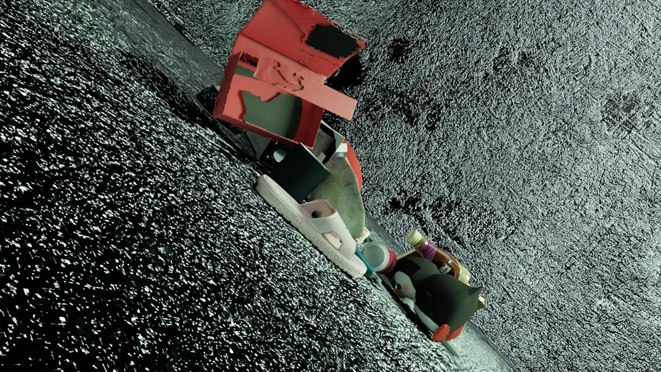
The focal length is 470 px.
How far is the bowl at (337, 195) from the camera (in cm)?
98.9
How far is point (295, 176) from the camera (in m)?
0.889
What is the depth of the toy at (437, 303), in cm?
101.6
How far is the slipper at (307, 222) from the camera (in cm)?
78.2
